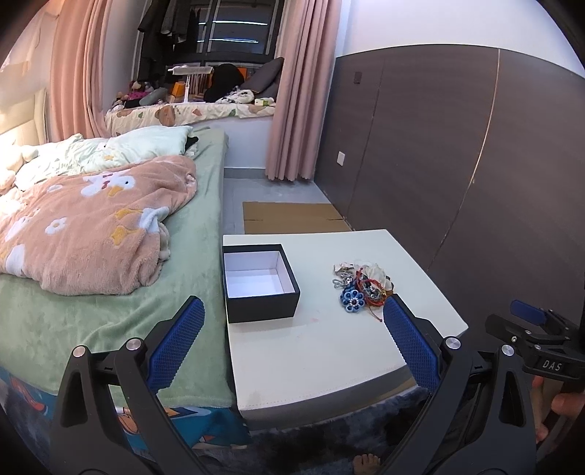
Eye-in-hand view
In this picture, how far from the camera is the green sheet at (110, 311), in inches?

10.6 inches.

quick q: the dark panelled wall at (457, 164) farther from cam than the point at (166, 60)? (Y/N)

N.

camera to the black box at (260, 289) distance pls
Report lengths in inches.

15.0 inches.

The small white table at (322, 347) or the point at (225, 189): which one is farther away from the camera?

The point at (225, 189).

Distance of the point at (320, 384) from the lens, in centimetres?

24.9 centimetres.

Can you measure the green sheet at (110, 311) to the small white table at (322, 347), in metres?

0.355 metres.

